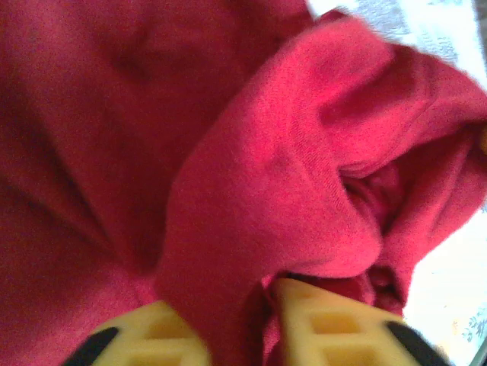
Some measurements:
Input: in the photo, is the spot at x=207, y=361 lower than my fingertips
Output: Yes.
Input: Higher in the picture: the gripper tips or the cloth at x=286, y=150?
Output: The cloth at x=286, y=150.
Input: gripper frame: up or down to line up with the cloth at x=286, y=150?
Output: Up.
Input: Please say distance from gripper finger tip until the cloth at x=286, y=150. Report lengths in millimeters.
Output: 46 millimeters.
